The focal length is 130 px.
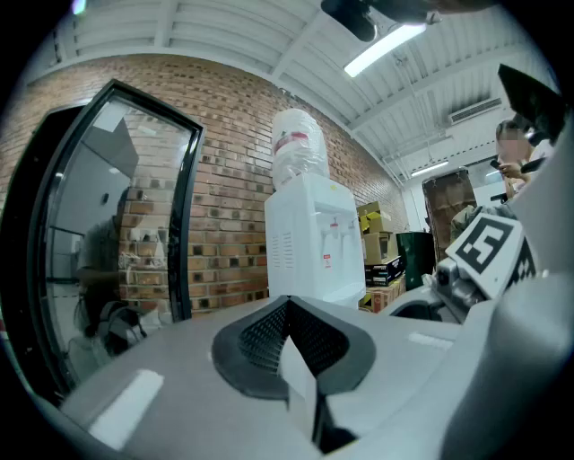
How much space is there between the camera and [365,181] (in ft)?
6.208

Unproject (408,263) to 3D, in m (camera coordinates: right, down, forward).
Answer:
(1.323, 0.374, 1.165)

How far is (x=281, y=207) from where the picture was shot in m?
0.488

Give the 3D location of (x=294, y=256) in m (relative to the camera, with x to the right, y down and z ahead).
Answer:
(0.023, 0.085, 0.420)

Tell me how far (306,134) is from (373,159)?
312.9 cm

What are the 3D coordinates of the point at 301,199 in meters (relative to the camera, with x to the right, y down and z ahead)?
(0.043, -0.092, 0.401)

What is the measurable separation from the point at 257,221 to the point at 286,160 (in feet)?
1.185

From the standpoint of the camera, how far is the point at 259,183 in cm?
78.7

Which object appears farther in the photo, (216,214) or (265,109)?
(265,109)

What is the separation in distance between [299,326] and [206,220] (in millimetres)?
642

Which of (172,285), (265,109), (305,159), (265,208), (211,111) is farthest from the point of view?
(265,109)

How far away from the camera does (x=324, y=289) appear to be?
0.381m

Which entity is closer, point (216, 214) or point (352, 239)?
point (352, 239)

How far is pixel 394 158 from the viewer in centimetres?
311.0

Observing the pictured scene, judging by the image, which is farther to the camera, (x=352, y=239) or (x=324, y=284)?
(x=352, y=239)

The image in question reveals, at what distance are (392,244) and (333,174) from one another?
0.893 metres

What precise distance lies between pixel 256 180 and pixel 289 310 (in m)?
0.795

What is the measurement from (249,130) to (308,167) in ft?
2.203

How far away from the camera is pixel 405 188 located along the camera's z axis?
4138mm

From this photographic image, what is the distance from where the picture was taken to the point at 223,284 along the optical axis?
0.572 metres

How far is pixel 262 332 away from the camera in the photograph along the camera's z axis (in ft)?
0.233

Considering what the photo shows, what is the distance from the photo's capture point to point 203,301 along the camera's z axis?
504 mm

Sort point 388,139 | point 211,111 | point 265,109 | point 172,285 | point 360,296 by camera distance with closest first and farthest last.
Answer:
point 172,285 < point 360,296 < point 211,111 < point 265,109 < point 388,139
